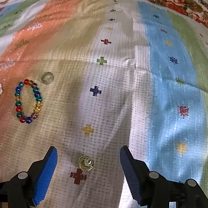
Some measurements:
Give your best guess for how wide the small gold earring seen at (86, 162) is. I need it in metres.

0.020

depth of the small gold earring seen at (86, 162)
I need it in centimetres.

15.2

